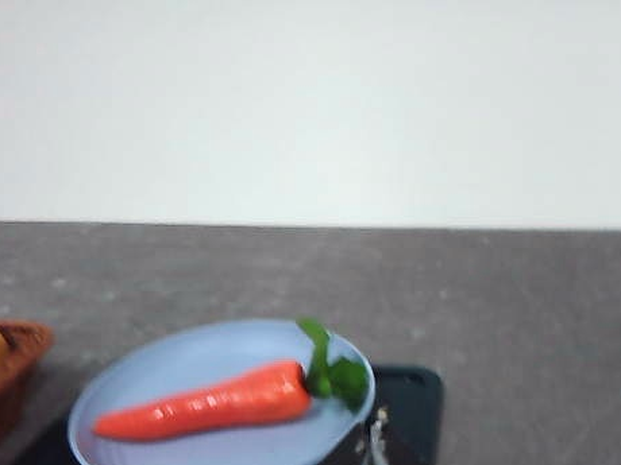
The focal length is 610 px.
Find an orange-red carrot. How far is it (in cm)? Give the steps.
Location: (269, 394)
Endpoints: (114, 438), (302, 384)
Apparent size = √((302 − 114)² + (438 − 384)²) = 196 px
Real size ≈ 12.5 cm
Distance from the camera = focal length × real size / apparent size = 610 × 12.5 / 196 = 38.9 cm
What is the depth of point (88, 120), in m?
0.793
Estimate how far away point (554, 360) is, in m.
0.487
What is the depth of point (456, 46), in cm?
67.3
